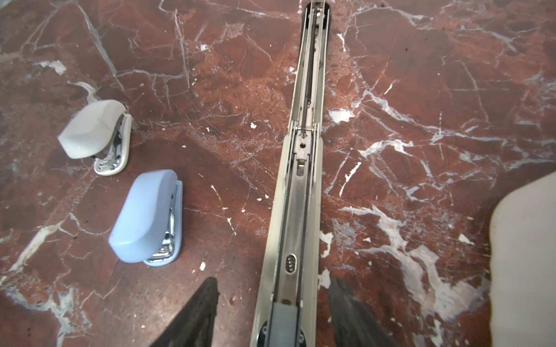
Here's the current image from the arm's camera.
Query: Keeping the camera still, which direction would the blue stapler at (x=145, y=236) have to move to be centred left-to-right in the image? Answer left or right.
Result: right
Query: Which direction on screen, down or up, brings the blue stapler at (x=145, y=236) to the small white stapler at (x=95, y=135)?
Result: up
Query: Must the small white stapler at (x=95, y=135) go left or right to be in the horizontal centre of the picture?
Result: right
